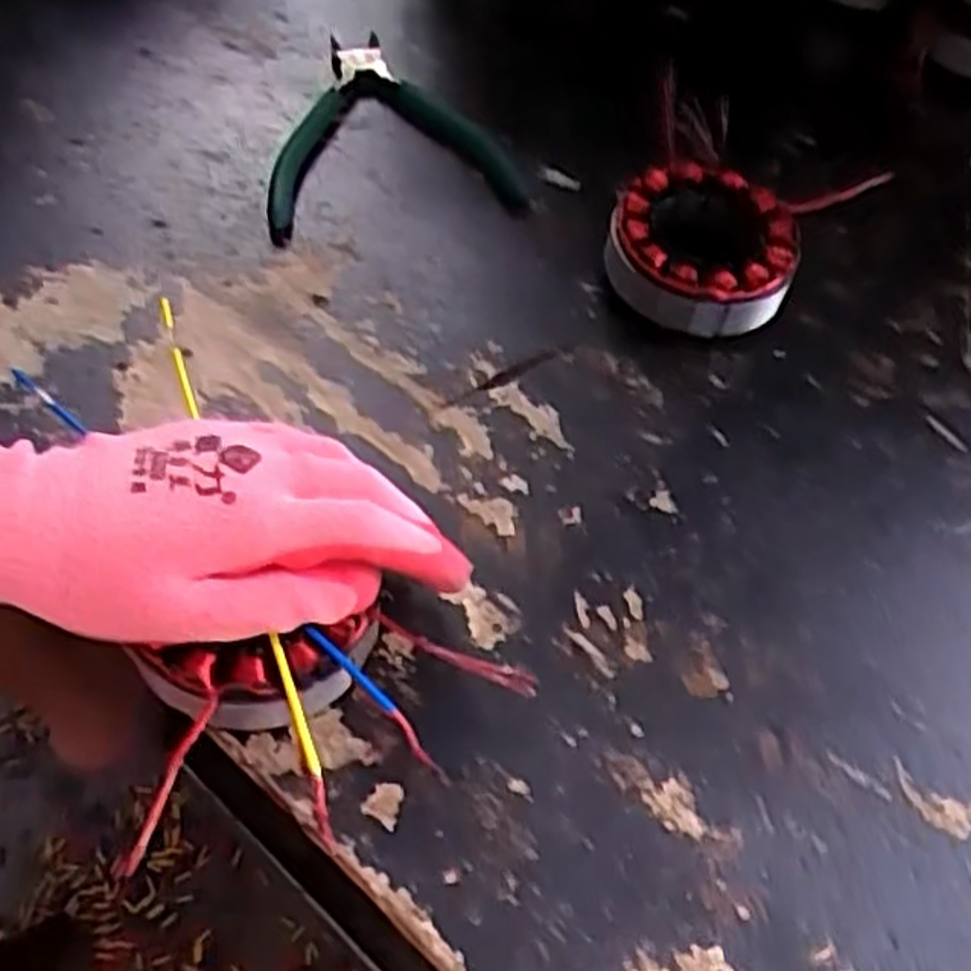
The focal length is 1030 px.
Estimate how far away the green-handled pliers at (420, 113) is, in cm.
57.0
